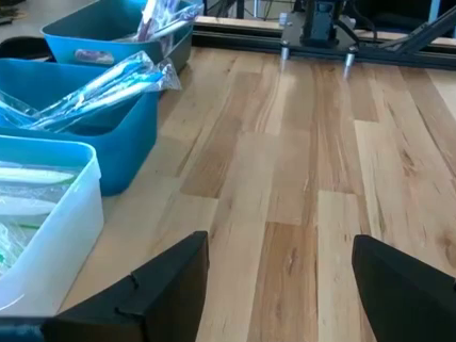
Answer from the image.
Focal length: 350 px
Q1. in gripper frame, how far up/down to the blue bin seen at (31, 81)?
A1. 1.8in up.

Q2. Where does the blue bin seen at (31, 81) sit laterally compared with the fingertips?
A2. 9.6in left.

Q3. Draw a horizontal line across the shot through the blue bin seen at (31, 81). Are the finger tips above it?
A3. No.

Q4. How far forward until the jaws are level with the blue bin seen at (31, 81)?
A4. 11.3in.

